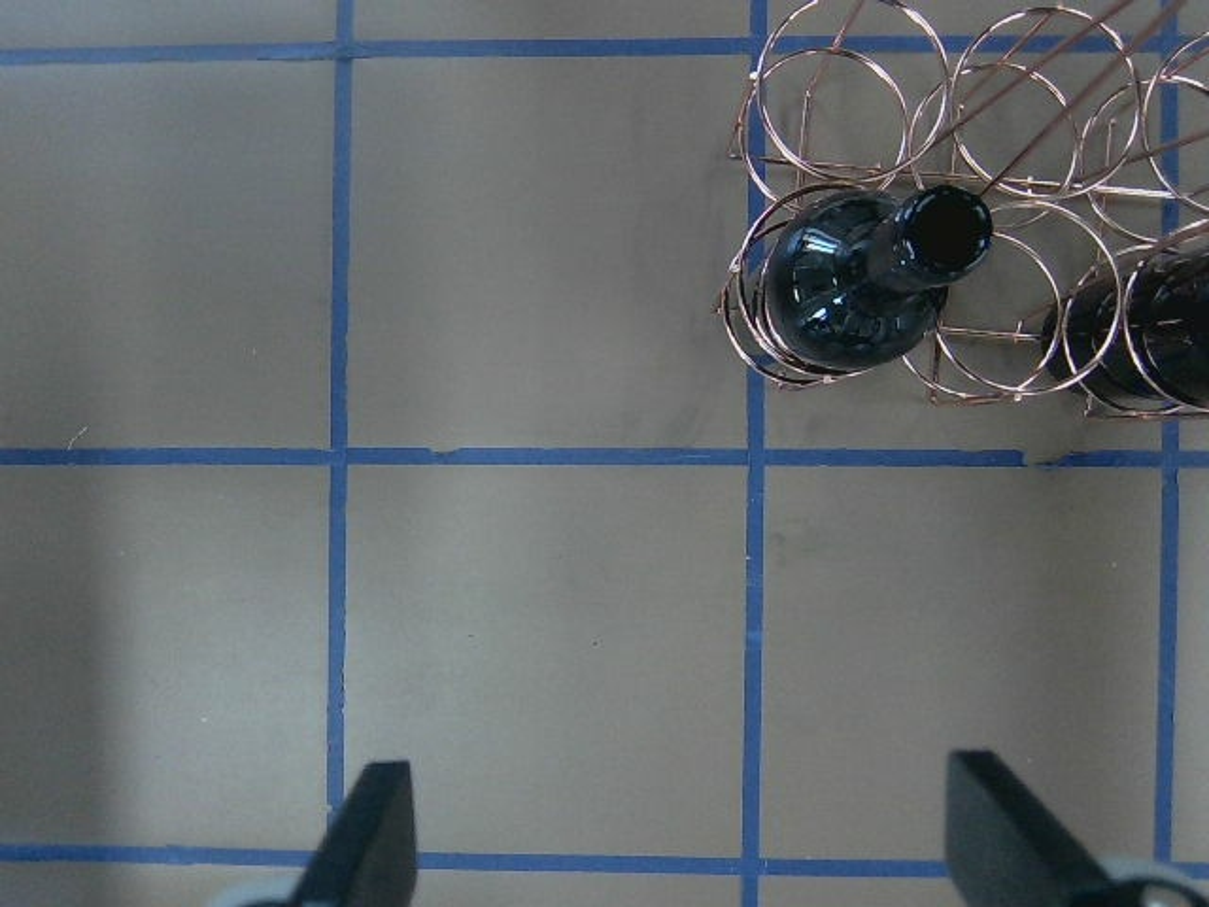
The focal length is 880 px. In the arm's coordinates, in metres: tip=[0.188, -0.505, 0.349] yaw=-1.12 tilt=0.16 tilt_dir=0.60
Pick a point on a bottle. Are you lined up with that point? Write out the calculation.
Bottle: at (862, 269)
Going straight down, the gripper lands at: (648, 583)
Gap right in the picture ≈ 0.075 m
Gap up in the picture ≈ 0.128 m
Picture right, in the arm's axes = (cos(yaw), sin(yaw)) = (cos(-1.12), sin(-1.12)) = (0.436, -0.900)
Picture up, in the arm's axes = (-sin(yaw), cos(yaw)) = (0.900, 0.436)
Move = gap right × picture right + gap up × picture up = 0.075 × (0.436, -0.900) + 0.128 × (0.900, 0.436) = (0.148, -0.012) m
Goal = tip + move = (0.188, -0.505) + (0.148, -0.012) = (0.336, -0.517) m
Distance to move = √(0.148² + (-0.012)²) = 0.148 m
Lined up (within 0.02 m)? 0.148 ≥ 0.02, so no
